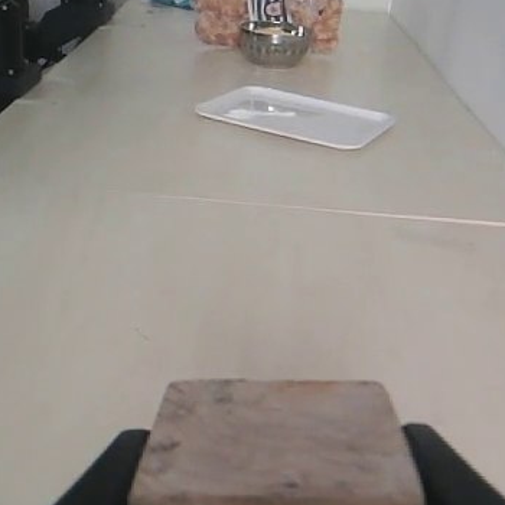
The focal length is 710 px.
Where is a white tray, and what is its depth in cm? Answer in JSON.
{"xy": [295, 116], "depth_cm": 105.9}
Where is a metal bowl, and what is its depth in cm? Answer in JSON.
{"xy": [277, 44], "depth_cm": 131.0}
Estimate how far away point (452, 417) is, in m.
0.49
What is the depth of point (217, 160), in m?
0.88
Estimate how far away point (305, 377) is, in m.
0.52
